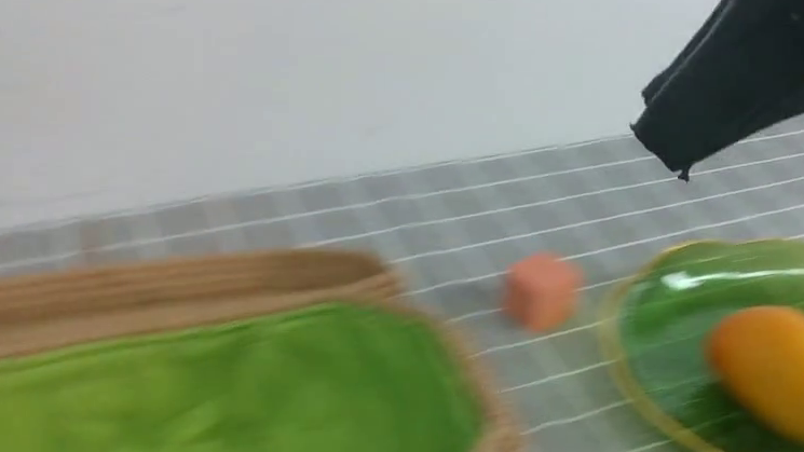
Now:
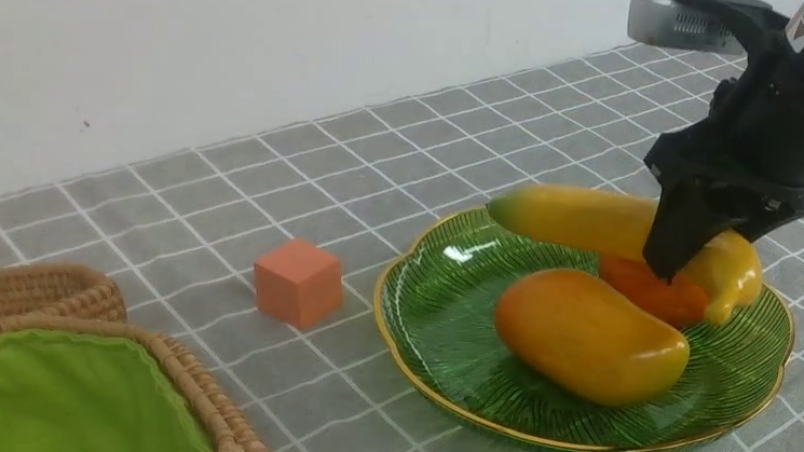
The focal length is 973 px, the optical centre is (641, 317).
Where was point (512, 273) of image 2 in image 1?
[722, 306]
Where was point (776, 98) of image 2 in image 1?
moved
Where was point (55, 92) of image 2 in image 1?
[356, 101]
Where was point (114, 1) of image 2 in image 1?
[415, 27]
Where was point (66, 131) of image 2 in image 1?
[359, 134]
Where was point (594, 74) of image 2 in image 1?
out of view
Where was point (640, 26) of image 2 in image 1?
moved
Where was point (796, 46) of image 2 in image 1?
moved
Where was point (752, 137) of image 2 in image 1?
moved
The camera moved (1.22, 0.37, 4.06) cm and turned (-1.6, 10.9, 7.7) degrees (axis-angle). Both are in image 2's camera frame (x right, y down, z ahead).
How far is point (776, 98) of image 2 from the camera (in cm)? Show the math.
In image 1: it moved, so can't triangulate
Estimated depth ≈ 46.4 cm
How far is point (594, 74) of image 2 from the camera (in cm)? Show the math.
In image 1: out of view, so can't triangulate
Estimated depth ≈ 104.0 cm
